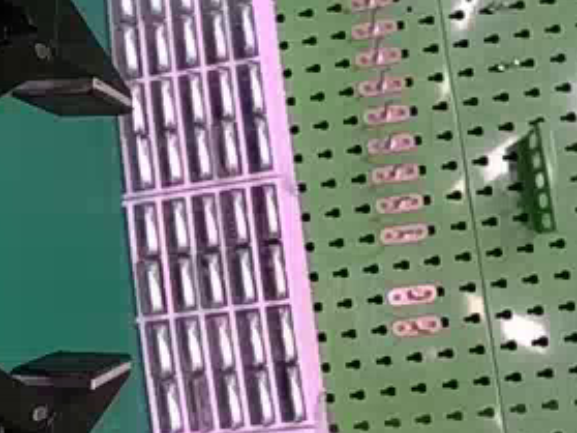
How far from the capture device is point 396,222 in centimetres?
72.1

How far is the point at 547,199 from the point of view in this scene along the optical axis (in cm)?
63.3

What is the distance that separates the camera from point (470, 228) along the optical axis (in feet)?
2.292

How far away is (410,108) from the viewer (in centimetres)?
73.7

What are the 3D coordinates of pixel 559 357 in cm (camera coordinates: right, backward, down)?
(42.6, -65.5, 22.1)

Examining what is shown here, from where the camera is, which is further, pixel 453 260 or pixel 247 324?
pixel 453 260

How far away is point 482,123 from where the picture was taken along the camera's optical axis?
2.329 ft

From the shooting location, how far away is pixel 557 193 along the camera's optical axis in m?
0.622

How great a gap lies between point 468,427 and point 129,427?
1.644 ft

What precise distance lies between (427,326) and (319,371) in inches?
7.39

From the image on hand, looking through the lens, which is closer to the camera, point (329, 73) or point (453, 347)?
point (453, 347)

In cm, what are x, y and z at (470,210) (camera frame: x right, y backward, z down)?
(29.5, -70.1, -1.0)

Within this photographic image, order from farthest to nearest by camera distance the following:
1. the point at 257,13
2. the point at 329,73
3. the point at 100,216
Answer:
the point at 329,73, the point at 257,13, the point at 100,216

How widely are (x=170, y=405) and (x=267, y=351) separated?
0.156 m

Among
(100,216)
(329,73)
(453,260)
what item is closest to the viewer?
(100,216)

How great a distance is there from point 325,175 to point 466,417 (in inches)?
17.82

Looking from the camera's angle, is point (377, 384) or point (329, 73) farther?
point (329, 73)

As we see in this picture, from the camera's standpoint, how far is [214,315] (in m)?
0.603

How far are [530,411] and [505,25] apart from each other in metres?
0.625

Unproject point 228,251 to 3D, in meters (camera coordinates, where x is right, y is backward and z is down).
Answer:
(-0.078, -0.603, 0.047)

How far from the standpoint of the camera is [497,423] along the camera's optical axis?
66.4 cm

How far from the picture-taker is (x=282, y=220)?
1.964 ft

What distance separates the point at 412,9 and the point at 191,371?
2.194 feet
